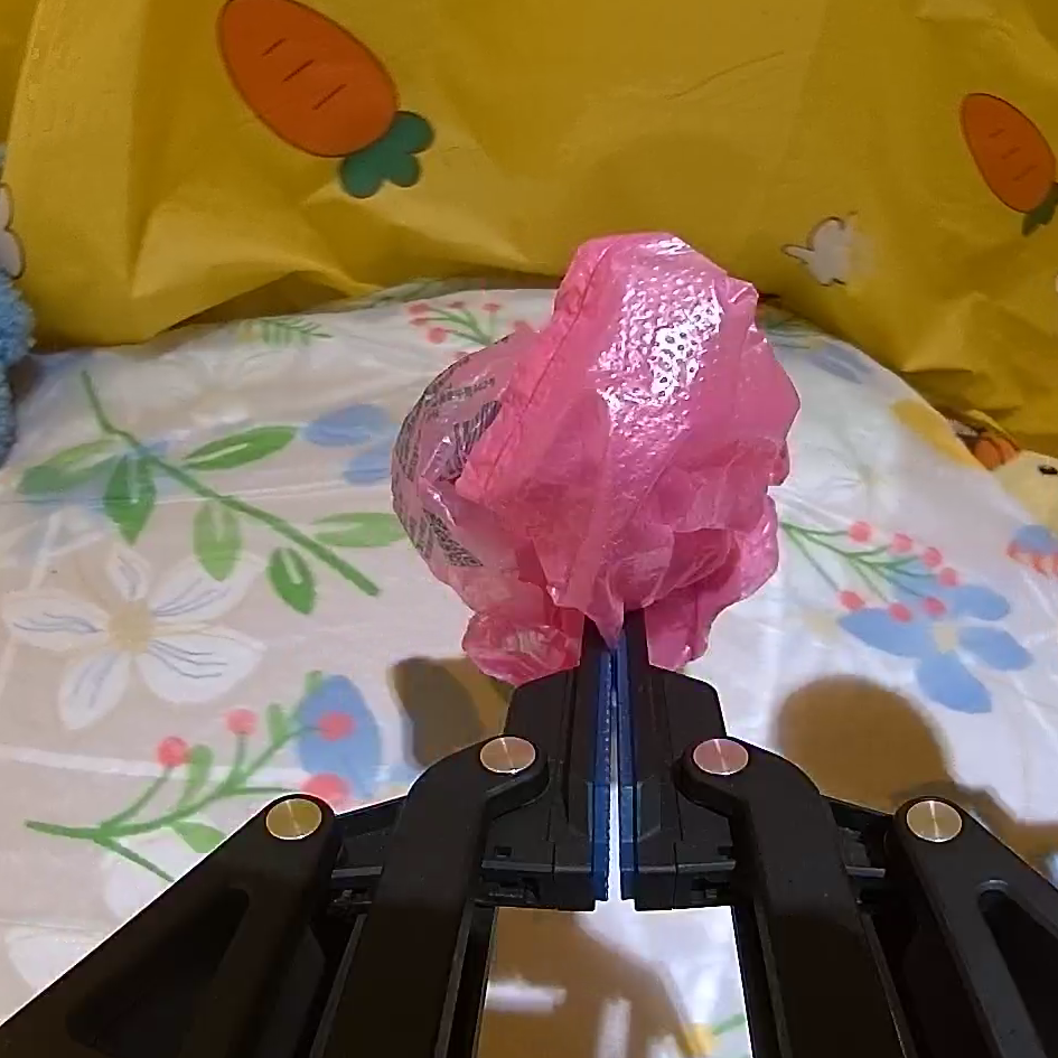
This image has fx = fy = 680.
[INFO] object width the pink plastic bag at 595,467: 2.6 in
[INFO] the pink plastic bag at 595,467 distance to camera: 3.7 in
